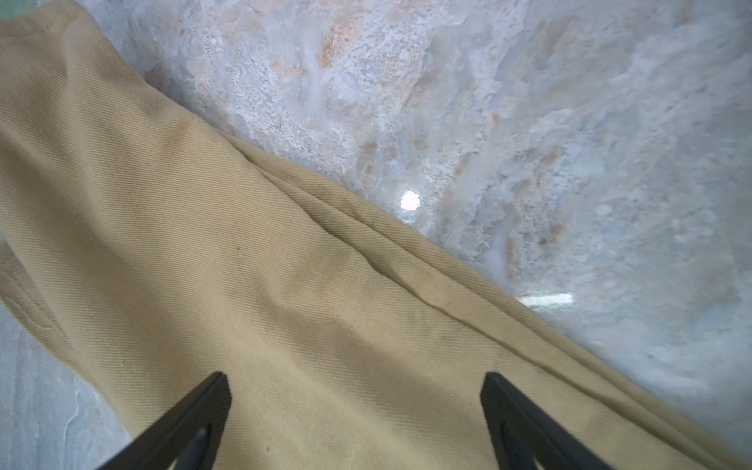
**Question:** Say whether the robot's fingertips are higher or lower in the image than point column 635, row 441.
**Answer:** higher

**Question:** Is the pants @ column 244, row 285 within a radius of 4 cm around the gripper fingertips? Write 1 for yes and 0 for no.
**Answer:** 0

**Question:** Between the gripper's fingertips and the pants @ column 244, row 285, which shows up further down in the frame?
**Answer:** the gripper's fingertips

